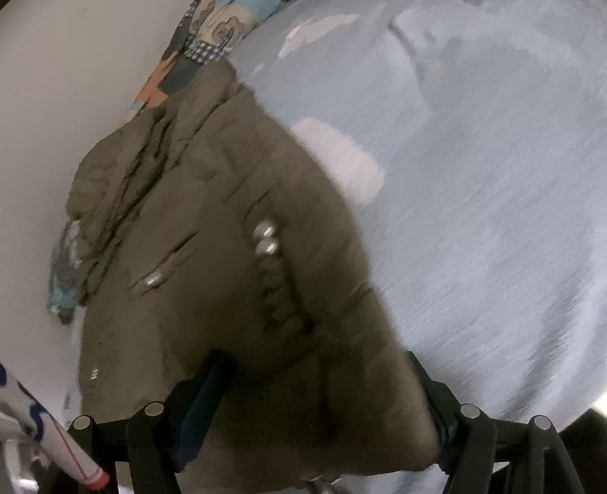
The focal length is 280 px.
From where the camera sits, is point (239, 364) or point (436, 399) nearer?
point (436, 399)

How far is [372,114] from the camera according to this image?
0.159 m

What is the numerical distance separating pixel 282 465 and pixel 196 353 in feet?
0.237

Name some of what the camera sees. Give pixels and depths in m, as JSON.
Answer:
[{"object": "jacket", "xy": [225, 263], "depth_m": 0.137}, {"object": "bed", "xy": [515, 196], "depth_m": 0.094}]

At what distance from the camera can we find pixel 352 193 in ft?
0.475

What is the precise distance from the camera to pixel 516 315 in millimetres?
81

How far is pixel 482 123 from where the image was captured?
0.371 feet

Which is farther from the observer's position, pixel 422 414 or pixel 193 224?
pixel 193 224

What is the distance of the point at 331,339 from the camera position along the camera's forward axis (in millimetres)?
93

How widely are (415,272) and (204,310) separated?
0.106 m

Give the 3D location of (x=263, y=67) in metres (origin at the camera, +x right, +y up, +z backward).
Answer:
(-0.059, 0.266, -0.337)

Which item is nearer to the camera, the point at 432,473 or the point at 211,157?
the point at 432,473

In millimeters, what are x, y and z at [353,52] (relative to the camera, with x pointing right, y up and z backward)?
(44, 184, -207)

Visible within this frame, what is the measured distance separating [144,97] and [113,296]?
66.9cm

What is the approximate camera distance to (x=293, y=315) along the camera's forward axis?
10.4cm

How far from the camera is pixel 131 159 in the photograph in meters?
0.287

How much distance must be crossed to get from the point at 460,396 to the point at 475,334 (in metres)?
0.026

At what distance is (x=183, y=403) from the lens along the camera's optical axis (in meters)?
0.071
